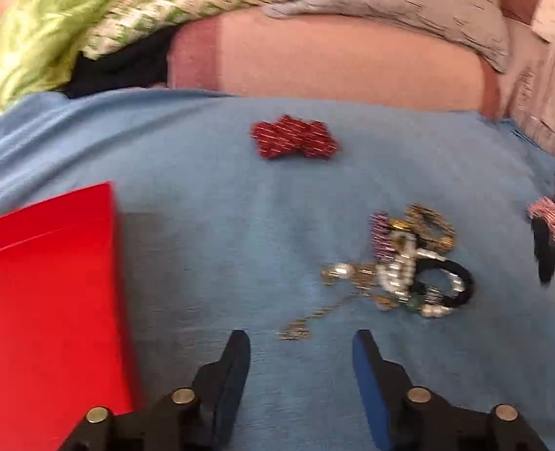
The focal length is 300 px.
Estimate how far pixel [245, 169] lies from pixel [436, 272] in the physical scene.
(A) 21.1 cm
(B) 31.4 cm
(A)
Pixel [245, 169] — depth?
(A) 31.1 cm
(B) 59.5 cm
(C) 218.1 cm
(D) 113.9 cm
(A)
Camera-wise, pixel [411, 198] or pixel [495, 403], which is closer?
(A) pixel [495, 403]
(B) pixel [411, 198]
(A)
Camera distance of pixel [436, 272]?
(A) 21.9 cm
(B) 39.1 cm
(A)
